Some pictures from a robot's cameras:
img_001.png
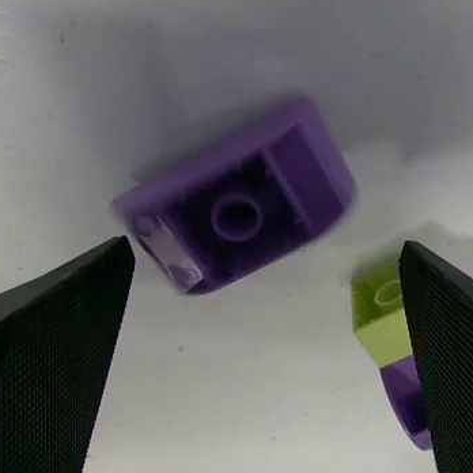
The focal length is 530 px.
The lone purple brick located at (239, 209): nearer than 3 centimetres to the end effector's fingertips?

yes

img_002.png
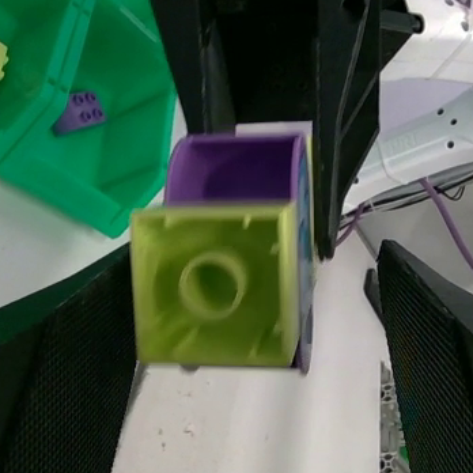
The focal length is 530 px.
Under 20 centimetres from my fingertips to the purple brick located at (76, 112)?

no

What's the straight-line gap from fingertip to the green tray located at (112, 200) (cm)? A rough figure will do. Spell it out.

thirty-three centimetres

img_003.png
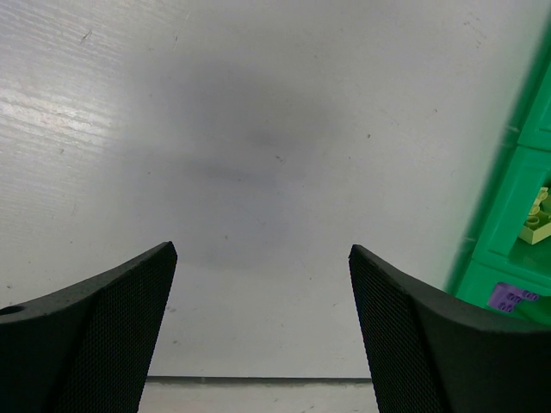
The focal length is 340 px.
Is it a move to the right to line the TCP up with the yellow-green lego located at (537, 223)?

yes

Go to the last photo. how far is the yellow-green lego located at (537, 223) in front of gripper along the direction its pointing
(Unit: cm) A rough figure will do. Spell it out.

thirteen centimetres

